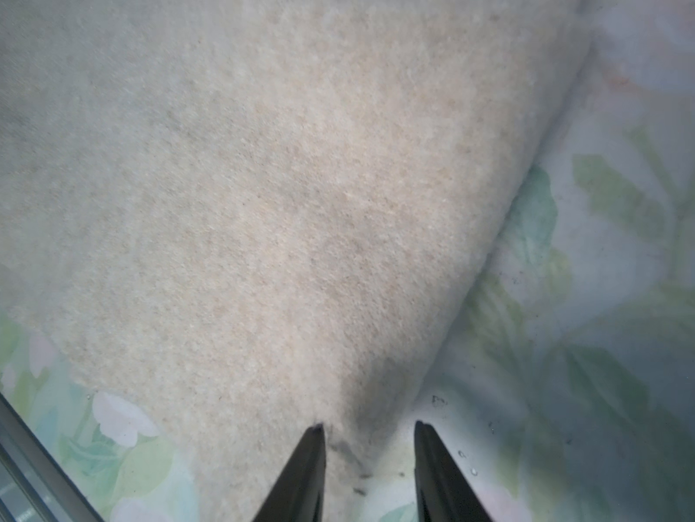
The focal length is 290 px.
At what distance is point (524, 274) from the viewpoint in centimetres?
13.0

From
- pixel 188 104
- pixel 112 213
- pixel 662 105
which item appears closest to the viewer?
pixel 662 105

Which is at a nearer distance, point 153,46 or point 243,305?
point 243,305

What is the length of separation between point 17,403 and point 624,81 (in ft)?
1.45

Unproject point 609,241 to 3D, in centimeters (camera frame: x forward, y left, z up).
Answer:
(12.1, -11.3, 0.8)

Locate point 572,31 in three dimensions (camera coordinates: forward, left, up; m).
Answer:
(0.133, -0.104, 0.098)

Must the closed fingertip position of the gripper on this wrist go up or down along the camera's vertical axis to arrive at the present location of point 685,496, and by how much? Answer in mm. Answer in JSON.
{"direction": "down", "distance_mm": 31}

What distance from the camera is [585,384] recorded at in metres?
0.12

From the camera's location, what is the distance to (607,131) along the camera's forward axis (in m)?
0.13

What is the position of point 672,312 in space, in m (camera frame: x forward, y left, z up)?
(0.111, -0.131, -0.019)

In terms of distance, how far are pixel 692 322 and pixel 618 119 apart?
0.08 m

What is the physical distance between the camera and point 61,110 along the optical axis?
210 mm

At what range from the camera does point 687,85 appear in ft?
0.39

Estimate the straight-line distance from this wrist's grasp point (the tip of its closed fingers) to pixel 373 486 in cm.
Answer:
7.0

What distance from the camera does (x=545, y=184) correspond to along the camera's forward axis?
5.16 inches

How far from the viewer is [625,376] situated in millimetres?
114

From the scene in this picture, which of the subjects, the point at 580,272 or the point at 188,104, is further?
the point at 188,104

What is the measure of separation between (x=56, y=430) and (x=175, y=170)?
212mm

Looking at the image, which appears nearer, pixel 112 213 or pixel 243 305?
pixel 243 305

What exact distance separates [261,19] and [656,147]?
7.31 inches

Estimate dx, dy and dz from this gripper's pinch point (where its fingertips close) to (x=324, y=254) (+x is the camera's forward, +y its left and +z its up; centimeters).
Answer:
(3.3, 1.4, 5.5)

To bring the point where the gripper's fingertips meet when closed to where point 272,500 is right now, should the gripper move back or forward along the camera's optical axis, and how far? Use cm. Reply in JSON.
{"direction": "back", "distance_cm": 3.0}

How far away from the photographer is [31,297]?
0.23 m

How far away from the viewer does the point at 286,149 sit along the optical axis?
0.448 feet

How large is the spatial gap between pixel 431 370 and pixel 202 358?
0.12m

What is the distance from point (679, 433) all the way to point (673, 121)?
0.12m

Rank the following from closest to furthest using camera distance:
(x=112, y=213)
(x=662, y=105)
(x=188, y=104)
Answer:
(x=662, y=105)
(x=188, y=104)
(x=112, y=213)
